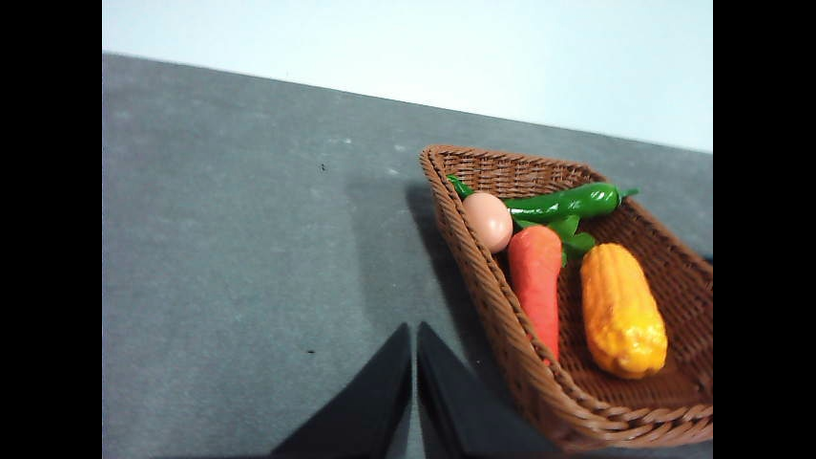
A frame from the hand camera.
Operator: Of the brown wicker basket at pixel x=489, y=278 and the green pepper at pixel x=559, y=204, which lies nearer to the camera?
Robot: The brown wicker basket.
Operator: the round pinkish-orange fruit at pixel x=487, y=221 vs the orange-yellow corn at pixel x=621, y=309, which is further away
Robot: The round pinkish-orange fruit.
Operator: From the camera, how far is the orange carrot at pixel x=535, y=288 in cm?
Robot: 29.9 cm.
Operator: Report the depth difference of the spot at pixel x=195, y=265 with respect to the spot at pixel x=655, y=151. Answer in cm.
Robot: -50.3 cm.
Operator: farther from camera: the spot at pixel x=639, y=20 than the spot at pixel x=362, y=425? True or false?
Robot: True.
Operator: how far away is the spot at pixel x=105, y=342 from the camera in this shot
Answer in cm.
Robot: 24.1 cm.
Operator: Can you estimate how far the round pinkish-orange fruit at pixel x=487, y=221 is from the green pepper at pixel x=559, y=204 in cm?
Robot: 9.8 cm.
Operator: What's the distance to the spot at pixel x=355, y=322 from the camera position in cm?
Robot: 29.4 cm.
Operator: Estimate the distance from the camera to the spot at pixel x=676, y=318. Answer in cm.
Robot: 33.1 cm.
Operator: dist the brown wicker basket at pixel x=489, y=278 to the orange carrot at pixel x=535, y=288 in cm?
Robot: 5.8 cm.
